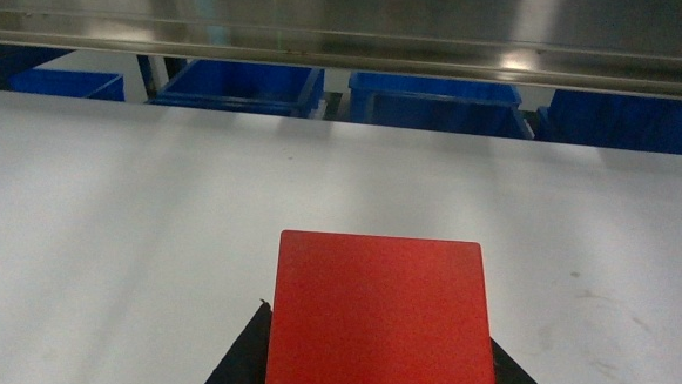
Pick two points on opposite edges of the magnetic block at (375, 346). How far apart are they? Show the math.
Actual size: about 3.5 cm
Edges: (270, 339), (492, 355)
Size in pixels = sqrt((492 - 270)^2 + (355 - 339)^2) = 223 px
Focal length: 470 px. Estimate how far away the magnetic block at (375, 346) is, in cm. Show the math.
Depth = focal length * actual size / size in pixels = 470 * 3.5 / 223 = 7.4 cm
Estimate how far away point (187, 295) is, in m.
0.345
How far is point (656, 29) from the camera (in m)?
0.363
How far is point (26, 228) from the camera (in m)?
0.394
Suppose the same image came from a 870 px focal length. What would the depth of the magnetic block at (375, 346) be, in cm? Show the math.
Depth = focal length * actual size / size in pixels = 870 * 3.5 / 223 = 13.7 cm
